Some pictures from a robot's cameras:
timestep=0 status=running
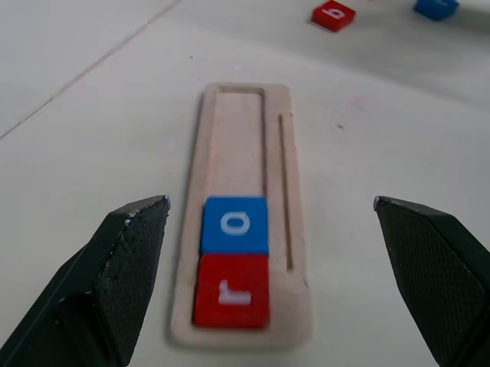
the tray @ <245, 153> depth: 17.5 cm
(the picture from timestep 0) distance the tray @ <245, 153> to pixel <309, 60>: 10.7 cm
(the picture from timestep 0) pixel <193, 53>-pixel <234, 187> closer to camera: Pixel <234, 187>
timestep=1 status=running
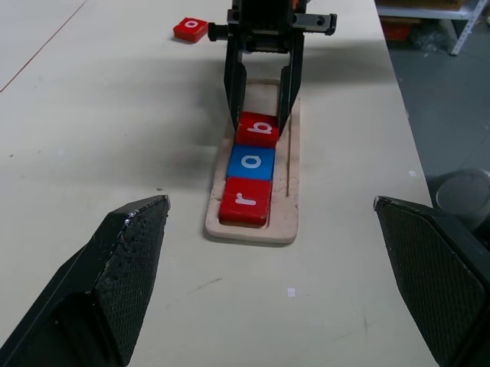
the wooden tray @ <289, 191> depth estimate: 20.6 cm
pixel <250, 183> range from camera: 20.4 cm
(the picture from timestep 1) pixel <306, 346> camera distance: 15.3 cm
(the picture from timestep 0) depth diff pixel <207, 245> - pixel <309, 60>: -9.7 cm
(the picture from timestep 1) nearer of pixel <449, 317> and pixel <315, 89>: Pixel <449, 317>
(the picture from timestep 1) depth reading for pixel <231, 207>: 19.3 cm
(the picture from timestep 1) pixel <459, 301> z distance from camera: 6.3 cm
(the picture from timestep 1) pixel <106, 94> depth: 27.8 cm
